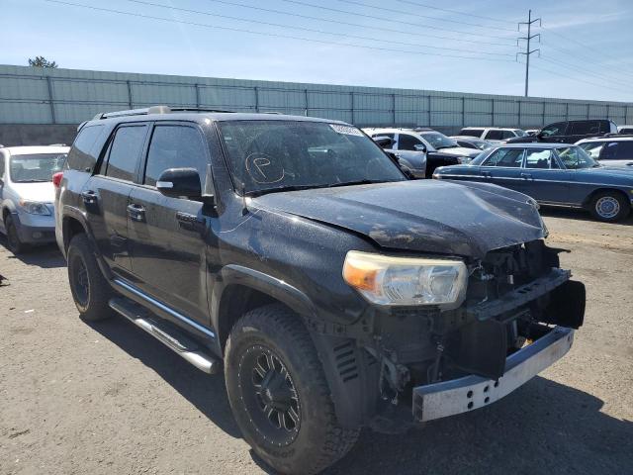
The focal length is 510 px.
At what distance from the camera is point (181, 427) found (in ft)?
10.6

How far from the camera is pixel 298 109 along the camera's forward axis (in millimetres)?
29906

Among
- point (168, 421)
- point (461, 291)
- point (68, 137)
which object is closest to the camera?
point (461, 291)

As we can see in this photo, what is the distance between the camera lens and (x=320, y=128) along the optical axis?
3877 millimetres

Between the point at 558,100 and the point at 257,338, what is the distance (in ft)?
156

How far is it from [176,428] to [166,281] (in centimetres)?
98

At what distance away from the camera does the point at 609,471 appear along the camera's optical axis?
2693mm

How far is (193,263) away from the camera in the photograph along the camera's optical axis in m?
3.20

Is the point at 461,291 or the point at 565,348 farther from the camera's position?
the point at 565,348

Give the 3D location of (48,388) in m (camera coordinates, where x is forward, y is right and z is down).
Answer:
(3.75, -1.96, 1.11)

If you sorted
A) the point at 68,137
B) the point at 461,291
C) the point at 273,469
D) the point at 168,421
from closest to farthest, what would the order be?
1. the point at 461,291
2. the point at 273,469
3. the point at 168,421
4. the point at 68,137

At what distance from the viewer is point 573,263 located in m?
6.98

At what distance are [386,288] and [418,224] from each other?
16.8 inches

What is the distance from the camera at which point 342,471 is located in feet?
8.89

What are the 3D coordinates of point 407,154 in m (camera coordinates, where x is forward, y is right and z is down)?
(14.78, 2.64, -2.38)

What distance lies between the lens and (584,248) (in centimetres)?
790

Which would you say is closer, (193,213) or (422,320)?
(422,320)

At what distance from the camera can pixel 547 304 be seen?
3088mm

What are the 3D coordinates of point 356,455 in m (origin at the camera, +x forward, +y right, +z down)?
(2.85, 0.22, 1.21)

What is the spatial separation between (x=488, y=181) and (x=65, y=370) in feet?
32.3

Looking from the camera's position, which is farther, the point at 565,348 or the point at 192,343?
the point at 192,343

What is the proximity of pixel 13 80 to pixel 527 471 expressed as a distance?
2494 centimetres

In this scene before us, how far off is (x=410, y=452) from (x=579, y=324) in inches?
48.9
